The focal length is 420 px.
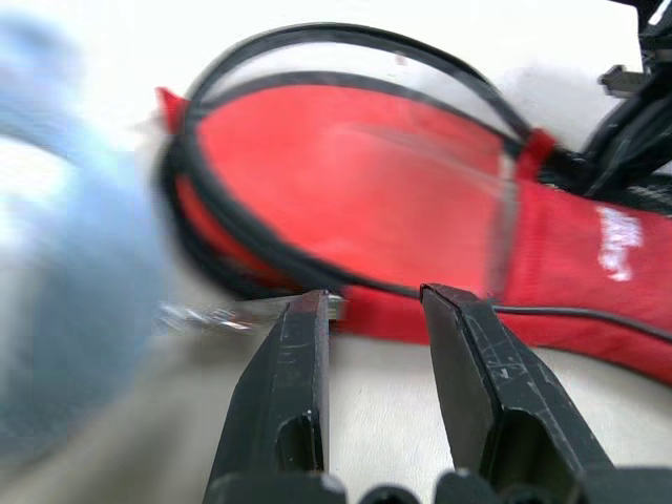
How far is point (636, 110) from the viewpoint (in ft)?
0.700

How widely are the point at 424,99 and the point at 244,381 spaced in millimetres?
216

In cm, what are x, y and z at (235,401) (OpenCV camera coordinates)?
(-1.6, 2.3, 6.4)

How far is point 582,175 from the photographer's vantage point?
22.8 centimetres

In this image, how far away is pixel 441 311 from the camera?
0.280 feet

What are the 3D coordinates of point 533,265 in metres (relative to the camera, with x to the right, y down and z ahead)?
(0.082, 0.004, 0.171)

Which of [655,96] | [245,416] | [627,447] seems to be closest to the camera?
[245,416]

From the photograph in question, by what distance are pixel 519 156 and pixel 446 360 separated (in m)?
0.183

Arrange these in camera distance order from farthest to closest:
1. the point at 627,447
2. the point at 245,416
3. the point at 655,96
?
the point at 655,96 > the point at 627,447 > the point at 245,416

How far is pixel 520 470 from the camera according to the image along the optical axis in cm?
6.3

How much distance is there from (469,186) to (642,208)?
9.6 centimetres

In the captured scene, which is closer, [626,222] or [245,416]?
[245,416]

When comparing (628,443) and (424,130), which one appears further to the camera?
(424,130)

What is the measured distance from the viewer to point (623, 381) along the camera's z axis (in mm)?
169

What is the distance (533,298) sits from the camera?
0.164 metres

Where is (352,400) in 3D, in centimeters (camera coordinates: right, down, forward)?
(0.6, 5.1, 14.4)

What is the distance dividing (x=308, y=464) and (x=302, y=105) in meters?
0.182

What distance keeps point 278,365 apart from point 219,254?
0.312 ft

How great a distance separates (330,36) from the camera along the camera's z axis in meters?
0.242

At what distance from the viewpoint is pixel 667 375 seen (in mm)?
165

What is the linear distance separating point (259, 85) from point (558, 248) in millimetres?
160

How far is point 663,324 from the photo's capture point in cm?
16.0
